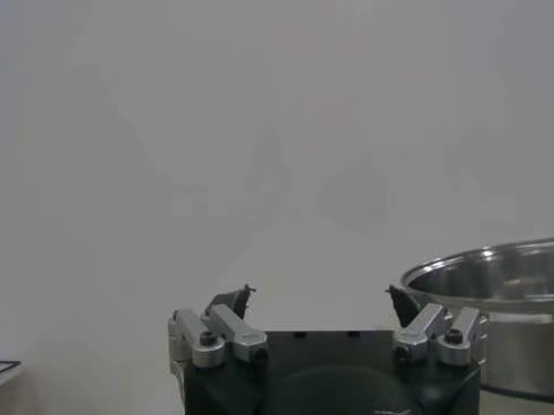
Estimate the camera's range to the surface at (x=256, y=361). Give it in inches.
about 6.2 in
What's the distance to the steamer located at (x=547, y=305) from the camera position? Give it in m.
about 0.249 m
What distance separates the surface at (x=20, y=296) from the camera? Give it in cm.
about 67.1 cm
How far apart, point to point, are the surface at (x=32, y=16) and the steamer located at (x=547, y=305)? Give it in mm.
about 804 mm
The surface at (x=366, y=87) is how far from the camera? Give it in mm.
about 664 mm
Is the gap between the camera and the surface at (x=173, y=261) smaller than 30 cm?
no
